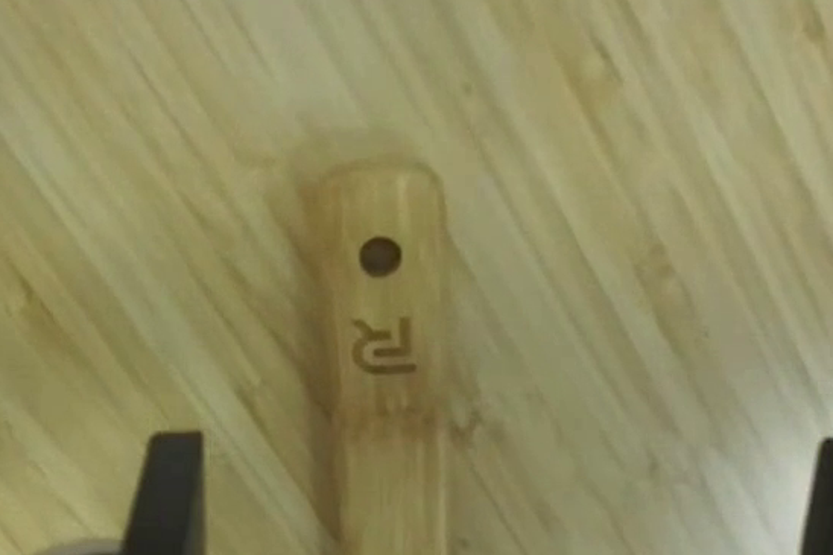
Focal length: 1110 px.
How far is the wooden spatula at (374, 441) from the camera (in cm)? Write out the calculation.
Actual size: about 2.2 cm
Edges: (334, 445), (442, 436)
Size in the image = sqrt((442 - 334)^2 + (445 - 436)^2) = 108 px
Distance = focal length * actual size / size in the image = 1110 * 2.2 / 108 = 22.6 cm
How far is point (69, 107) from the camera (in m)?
0.213
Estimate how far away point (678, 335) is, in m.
0.226
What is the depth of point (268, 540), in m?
0.248
